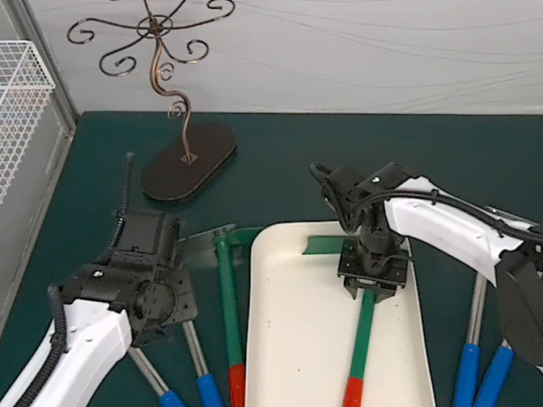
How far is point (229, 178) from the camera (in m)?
1.146
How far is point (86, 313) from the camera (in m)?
0.546
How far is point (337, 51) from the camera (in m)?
1.162
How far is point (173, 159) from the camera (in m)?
1.148
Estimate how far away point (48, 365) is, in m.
0.486
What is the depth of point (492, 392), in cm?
85.7
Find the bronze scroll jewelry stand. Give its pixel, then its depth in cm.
(182, 163), 114.1 cm
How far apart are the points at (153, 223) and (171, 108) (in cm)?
43.0
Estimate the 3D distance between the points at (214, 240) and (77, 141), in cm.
40.4
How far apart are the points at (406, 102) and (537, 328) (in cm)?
72.1
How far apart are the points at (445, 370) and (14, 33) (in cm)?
93.8
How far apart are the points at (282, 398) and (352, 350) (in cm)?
12.5
